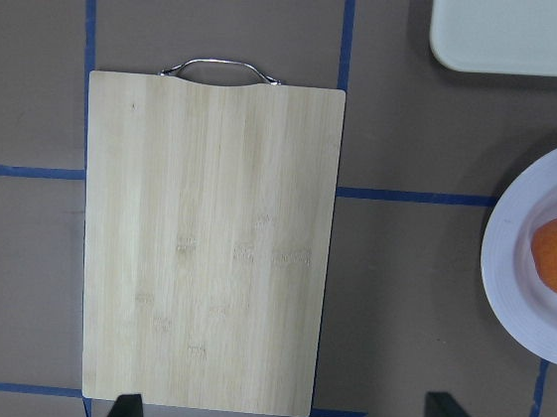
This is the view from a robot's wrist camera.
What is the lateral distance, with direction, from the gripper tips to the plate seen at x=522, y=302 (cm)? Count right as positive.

+25.9

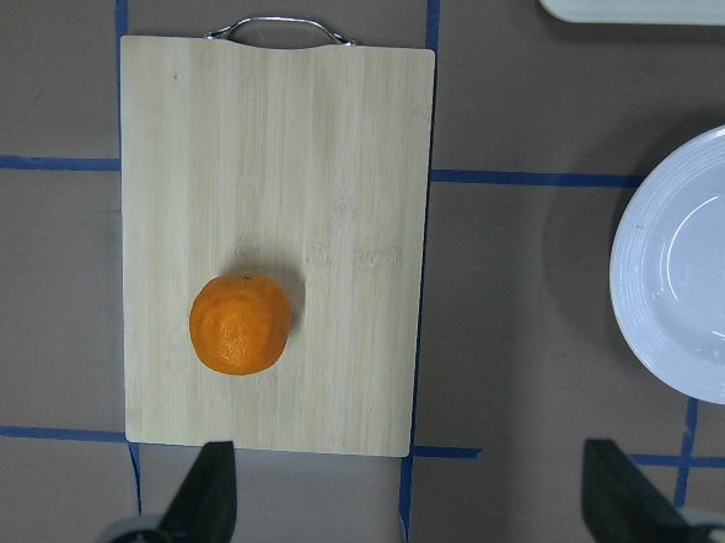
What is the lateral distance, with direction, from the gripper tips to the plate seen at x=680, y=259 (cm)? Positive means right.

+24.2

